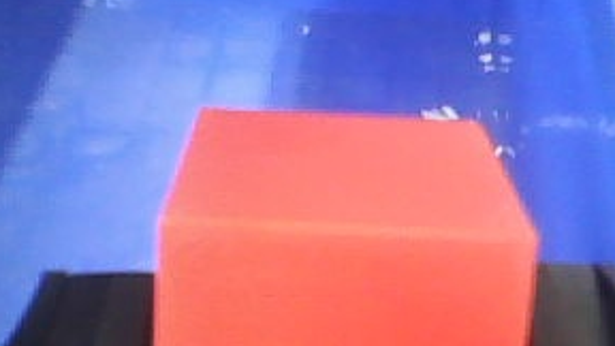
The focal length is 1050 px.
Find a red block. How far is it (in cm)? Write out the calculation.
Pixel: (342, 327)
Endpoints: (151, 324), (531, 342)
Size in pixels = sqrt((531 - 151)**2 + (342 - 324)**2) = 380 px
True size ~ 3.6 cm
Distance from the camera = focal length * true size / size in pixels = 1050 * 3.6 / 380 = 9.9 cm
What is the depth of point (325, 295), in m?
0.097
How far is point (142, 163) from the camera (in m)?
0.509
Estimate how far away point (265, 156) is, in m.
0.109
